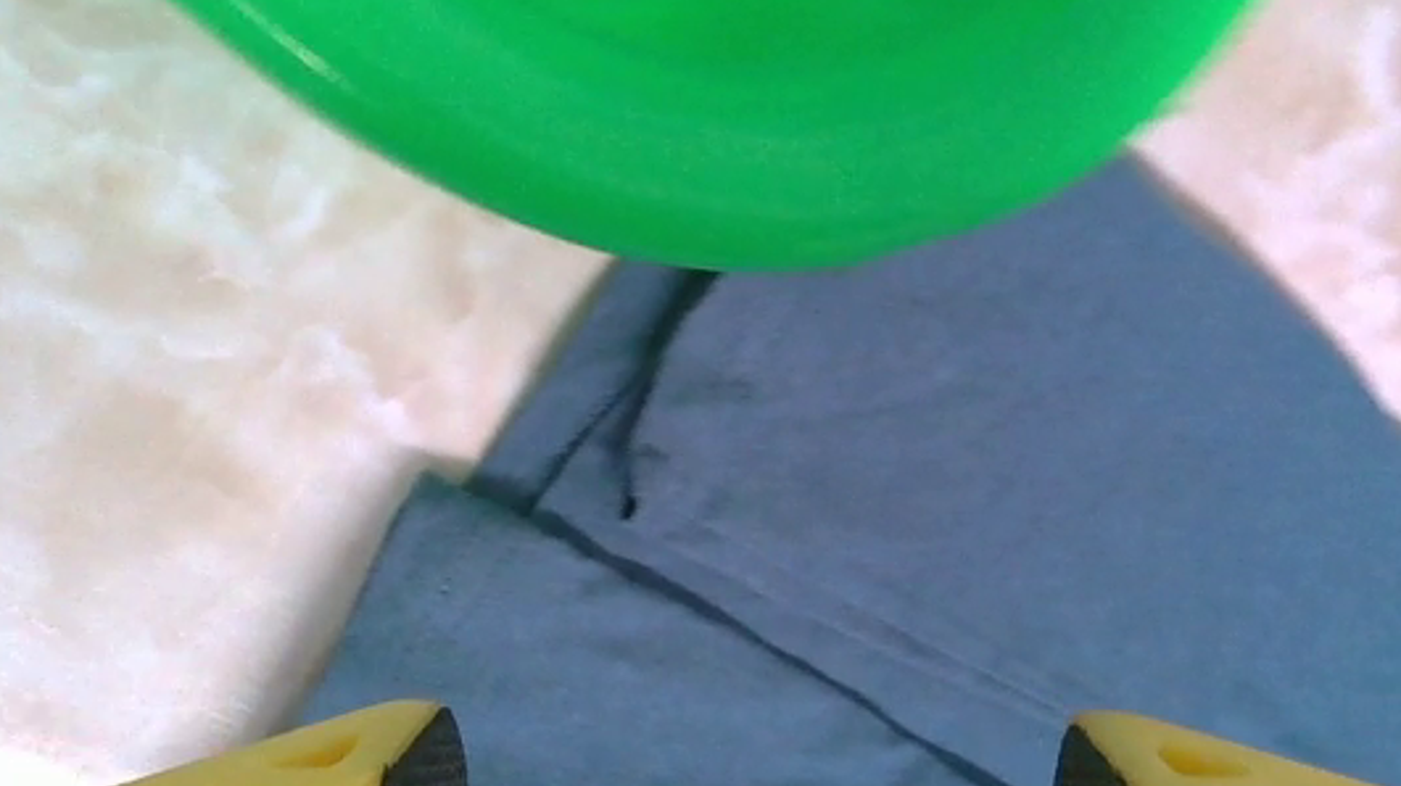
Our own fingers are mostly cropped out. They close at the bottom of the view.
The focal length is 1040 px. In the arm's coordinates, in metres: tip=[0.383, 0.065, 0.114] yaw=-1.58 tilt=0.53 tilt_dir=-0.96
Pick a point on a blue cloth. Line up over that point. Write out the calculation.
Blue cloth: at (763, 615)
Going straight down, the gripper lands at: (513, 490)
Gap right in the image ≈ 0.049 m
Gap up in the image ≈ -0.031 m
Image right, in the arm's axes = (cos(yaw), sin(yaw)) = (cos(-1.58), sin(-1.58)) = (-0.009, -1.000)
Image up, in the arm's axes = (-sin(yaw), cos(yaw)) = (1.000, -0.009)
Move = gap right × image right + gap up × image up = 0.049 × (-0.009, -1.000) + (-0.031) × (1.000, -0.009) = (-0.031, -0.049) m
New position = tip + move = (0.383, 0.065) + (-0.031, -0.049) = (0.352, 0.016) m
Distance to move = √((-0.031)² + (-0.049)²) = 0.058 m
Lined up before moving (within 0.02 m)? 0.058 ≥ 0.02, so no
